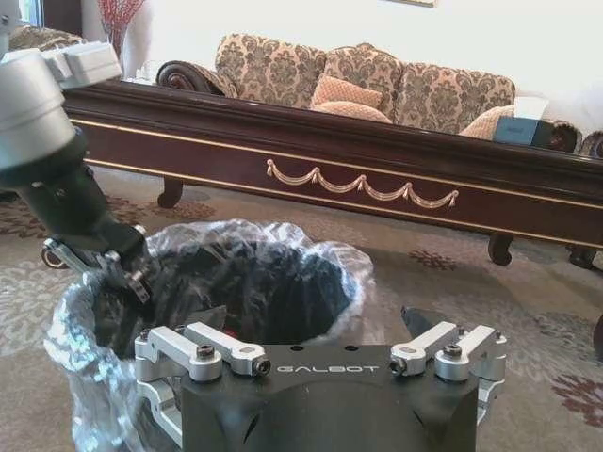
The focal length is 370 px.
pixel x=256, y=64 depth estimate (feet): 8.3
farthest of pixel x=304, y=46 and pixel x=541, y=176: pixel x=304, y=46
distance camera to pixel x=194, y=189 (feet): 6.8
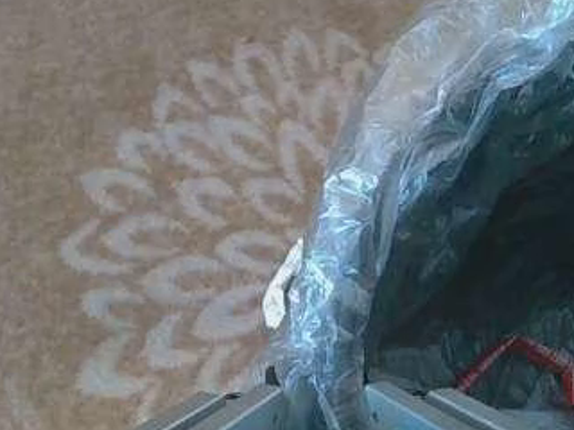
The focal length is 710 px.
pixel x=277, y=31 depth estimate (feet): 2.1
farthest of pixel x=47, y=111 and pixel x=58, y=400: pixel x=47, y=111
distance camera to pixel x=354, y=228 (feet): 0.5
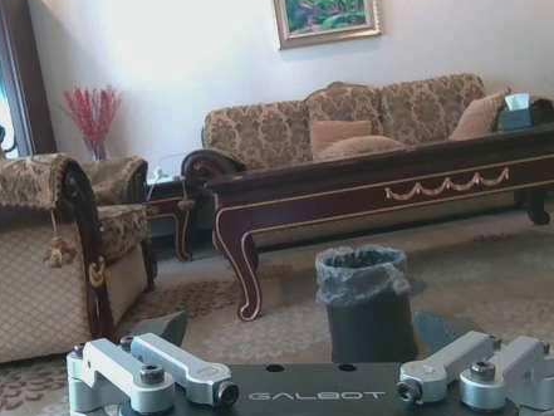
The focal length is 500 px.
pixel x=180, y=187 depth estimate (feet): 9.9
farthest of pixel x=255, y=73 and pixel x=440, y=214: pixel x=255, y=73
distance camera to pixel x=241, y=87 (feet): 12.6
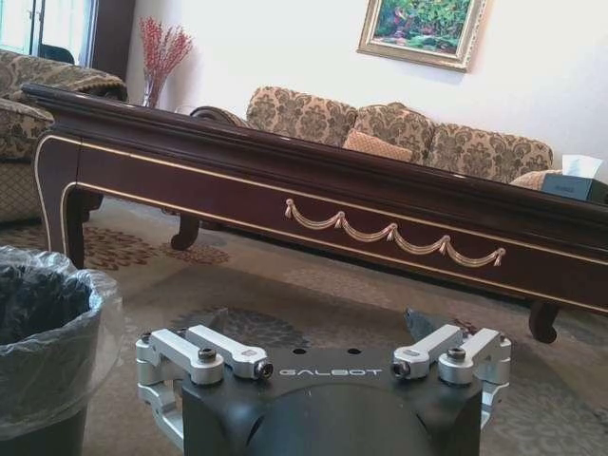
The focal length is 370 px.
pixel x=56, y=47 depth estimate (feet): 9.1
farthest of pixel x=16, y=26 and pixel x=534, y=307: pixel x=16, y=26
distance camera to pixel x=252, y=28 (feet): 9.4
